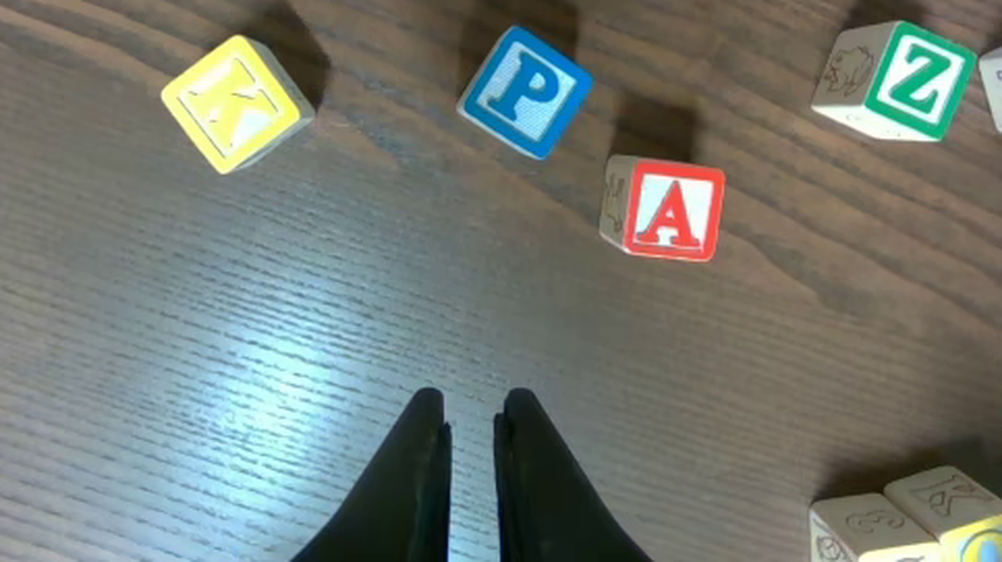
(1) Tell me the distance from the viewpoint to the yellow cube at (239, 106). [cm] No need to be exact.
Solution: Maybe 20 cm.
(2) Judging from the image, how far is the blue-lettered cube at (530, 88) from the yellow cube at (239, 106) in cm? No need to be exact.
Solution: That's roughly 8 cm.
(3) I'm wondering whether the blue-lettered cube at (530, 88) is less wide than 6 cm. Reply YES or NO.
Solution: YES
(4) Looking at the yellow cube at (239, 106), how wide is it in cm? No need to be exact.
Solution: My estimate is 3 cm.
(5) What's the camera depth reading for the blue-lettered cube at (530, 88) in cm? No need to be exact.
Solution: 20 cm from the camera.
